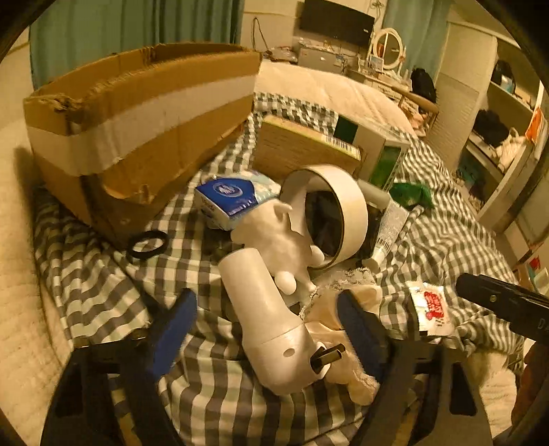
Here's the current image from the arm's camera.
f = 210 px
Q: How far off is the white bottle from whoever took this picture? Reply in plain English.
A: The range from the camera to the white bottle is 10.7 centimetres.
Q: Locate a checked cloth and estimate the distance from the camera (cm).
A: column 192, row 240, 18.4 centimetres
